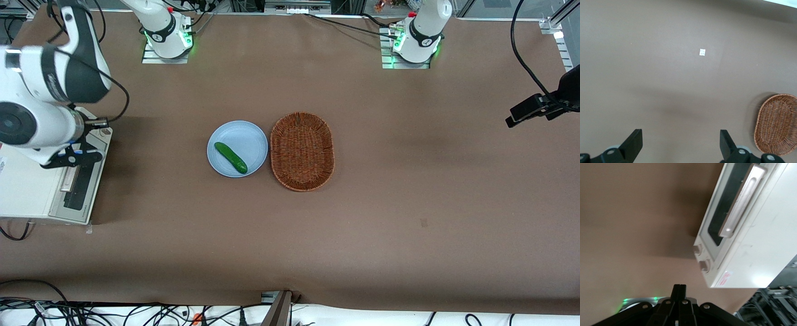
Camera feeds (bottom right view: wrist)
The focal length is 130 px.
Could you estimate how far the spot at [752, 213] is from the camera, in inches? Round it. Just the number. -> 9
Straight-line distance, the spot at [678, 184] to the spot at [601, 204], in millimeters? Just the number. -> 213
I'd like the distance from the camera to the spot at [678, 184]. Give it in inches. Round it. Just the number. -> 14
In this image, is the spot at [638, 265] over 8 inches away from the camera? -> Yes.
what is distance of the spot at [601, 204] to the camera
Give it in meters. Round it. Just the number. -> 0.34
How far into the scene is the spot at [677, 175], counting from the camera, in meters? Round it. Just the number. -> 0.35
